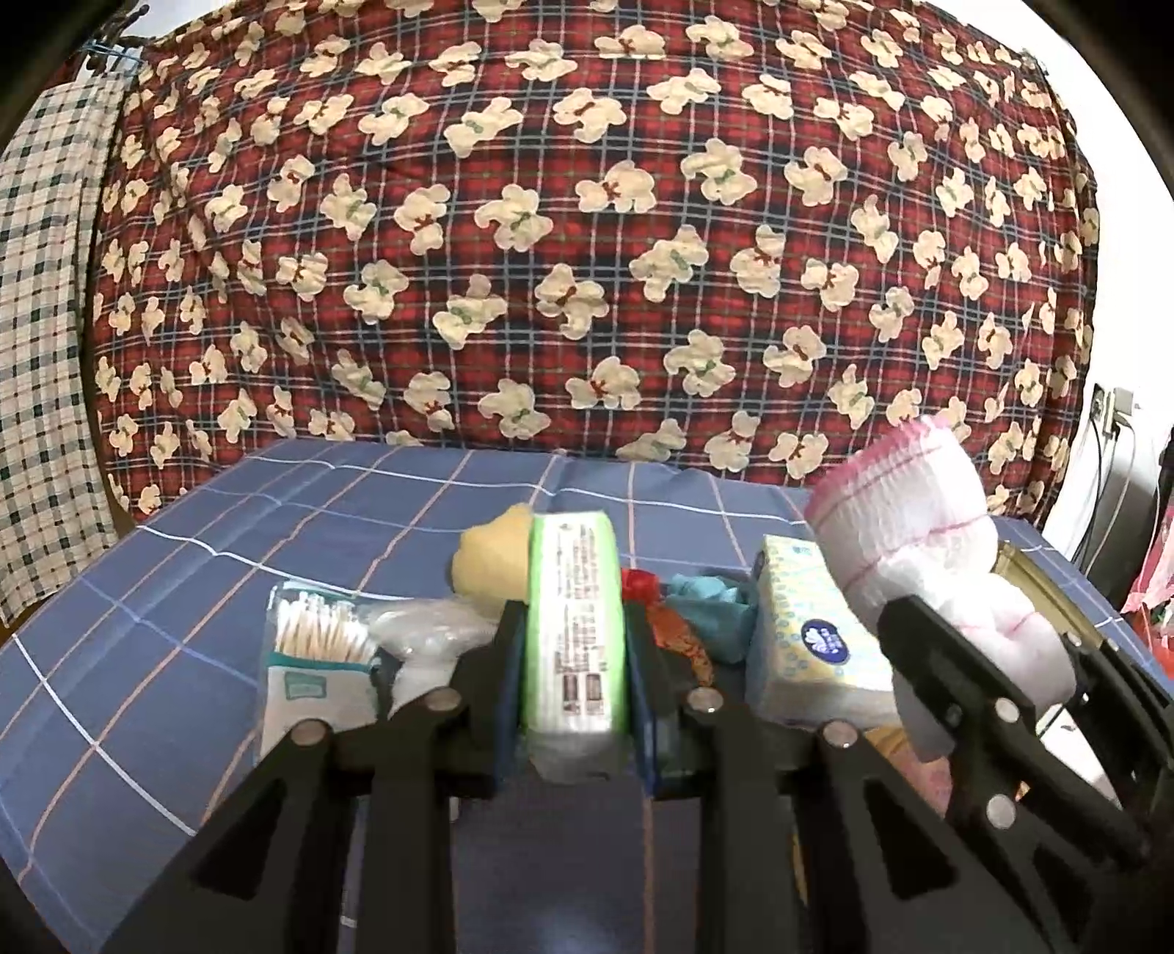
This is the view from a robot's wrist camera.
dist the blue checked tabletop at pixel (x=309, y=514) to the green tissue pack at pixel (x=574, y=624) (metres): 0.32
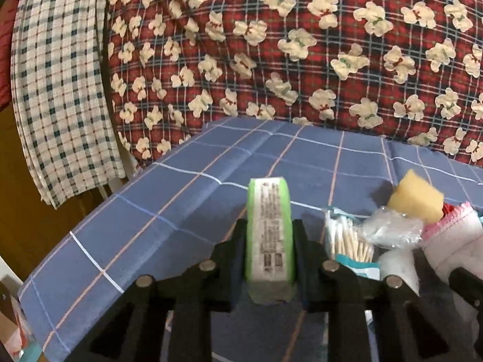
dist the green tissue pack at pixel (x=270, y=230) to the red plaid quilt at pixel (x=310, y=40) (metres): 0.39
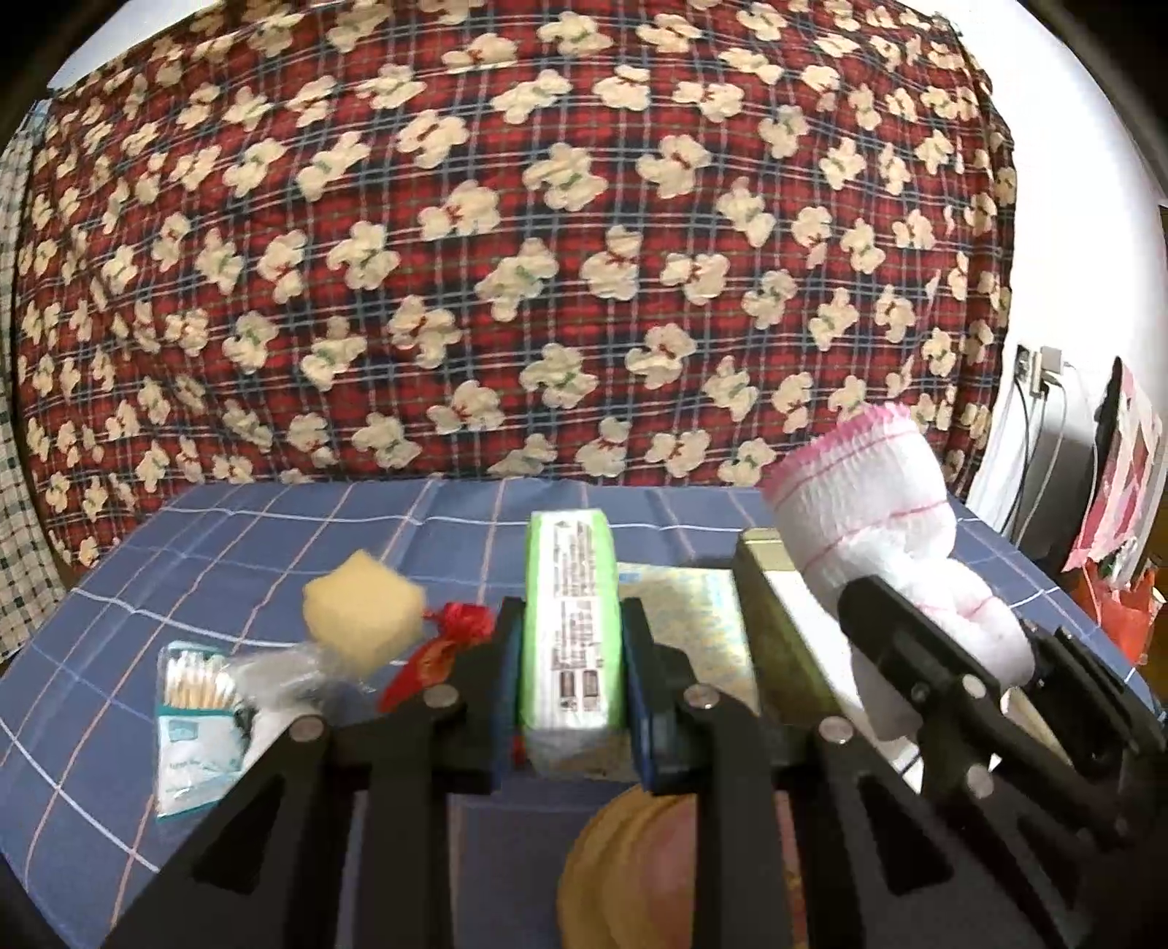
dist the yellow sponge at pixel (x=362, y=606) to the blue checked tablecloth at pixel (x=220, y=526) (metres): 0.29
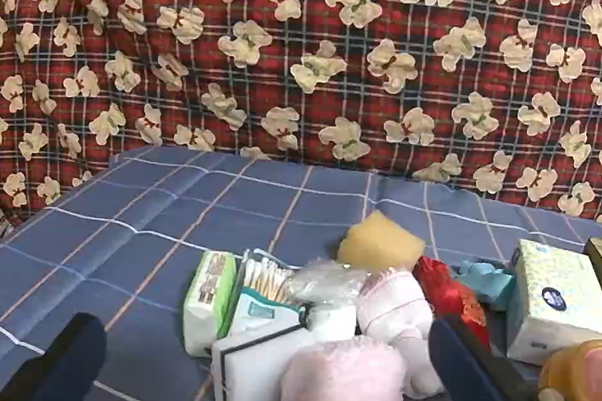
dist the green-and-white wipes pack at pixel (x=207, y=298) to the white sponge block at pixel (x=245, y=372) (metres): 0.06
